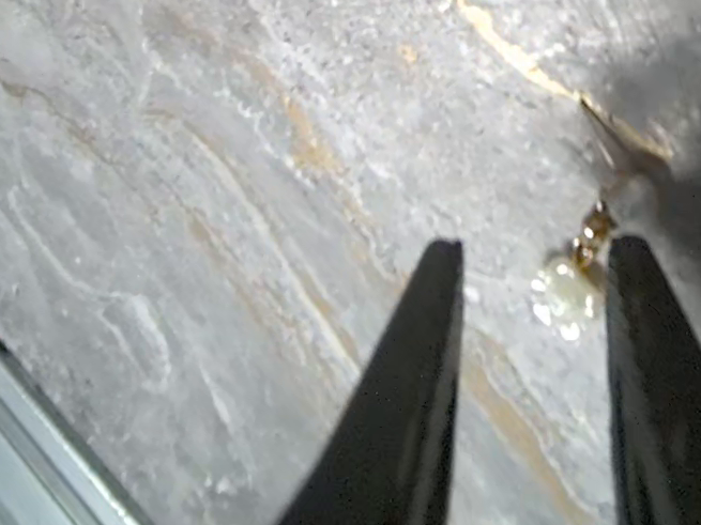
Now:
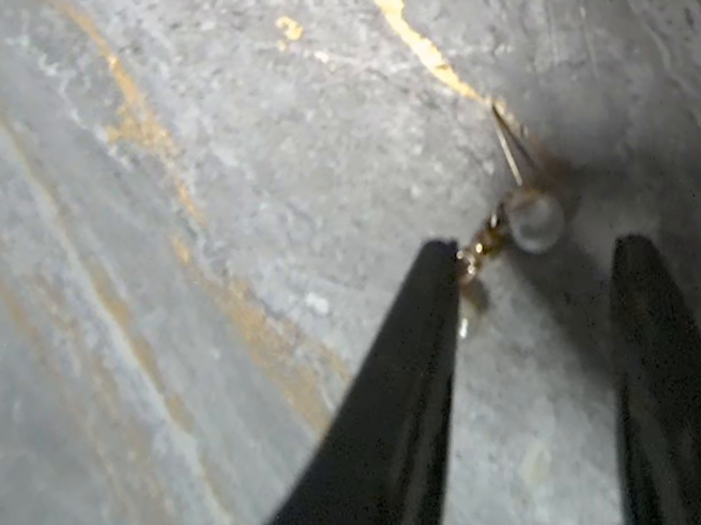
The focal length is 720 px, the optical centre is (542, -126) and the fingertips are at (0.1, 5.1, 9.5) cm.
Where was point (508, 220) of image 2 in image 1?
[607, 204]
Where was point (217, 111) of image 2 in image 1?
[366, 132]
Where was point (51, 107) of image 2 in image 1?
[252, 143]
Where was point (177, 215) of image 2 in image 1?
[351, 224]
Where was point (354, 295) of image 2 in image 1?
[498, 284]
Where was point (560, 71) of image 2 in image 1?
[634, 58]
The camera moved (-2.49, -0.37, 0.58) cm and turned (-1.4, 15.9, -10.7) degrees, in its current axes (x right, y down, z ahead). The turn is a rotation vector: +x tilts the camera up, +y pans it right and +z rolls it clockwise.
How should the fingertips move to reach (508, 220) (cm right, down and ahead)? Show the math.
Match in image 1: (607, 204)
Lens distortion: small
Without the rotation = (607, 204) rotated by (1.4, -15.9, 10.7) degrees = (345, 179)
Disparity in x = 345 - 508 = -163 px
Pixels from centre = 345 - 542 = -197 px
Depth = (focal length * move right - pixels from centre * move ahead) / disparity = (720 * (-2.49) - (-197) * 0.58) / (-163) = (-1792.8 - (-114.26)) / (-163) = -1678.54 / (-163) = 10.3 cm
Right of the camera ~ -0.5 cm
Down from the camera ~ 4.6 cm
Offset = (right, down, depth) - fingertips = (-0.5, 4.6, 10.3) - (0.1, 5.1, 9.5) = (-0.6, -0.5, 0.8) cm
Between the fingers? maybe
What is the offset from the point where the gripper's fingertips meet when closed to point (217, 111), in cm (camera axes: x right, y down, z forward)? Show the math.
Match in image 1: (366, 132)
Lens distortion: small
Without the rotation = (366, 132) rotated by (1.4, -15.9, 10.7) degrees = (85, 82)
Disparity in x = 85 - 217 = -132 px
Pixels from centre = 85 - 542 = -457 px
Depth = (focal length * move right - pixels from centre * move ahead) / disparity = (720 * (-2.49) - (-457) * 0.58) / (-132) = (-1792.8 - (-265.06)) / (-132) = -1527.74 / (-132) = 11.6 cm
Right of the camera ~ -5.2 cm
Down from the camera ~ 3.5 cm
Offset = (right, down, depth) - fingertips = (-5.2, 3.5, 11.6) - (0.1, 5.1, 9.5) = (-5.3, -1.6, 2.1) cm
Between the fingers? no
